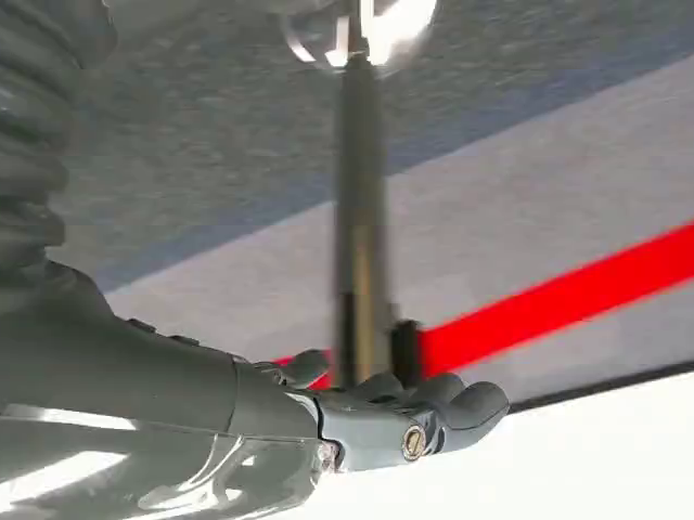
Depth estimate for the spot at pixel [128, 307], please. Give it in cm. 173.1
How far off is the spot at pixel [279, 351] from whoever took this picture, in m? 1.984
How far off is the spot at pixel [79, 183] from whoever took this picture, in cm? 132.8
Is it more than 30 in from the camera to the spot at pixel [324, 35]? yes
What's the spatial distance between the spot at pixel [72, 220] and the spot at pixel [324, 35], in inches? 36.3
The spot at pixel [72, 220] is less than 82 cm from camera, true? no
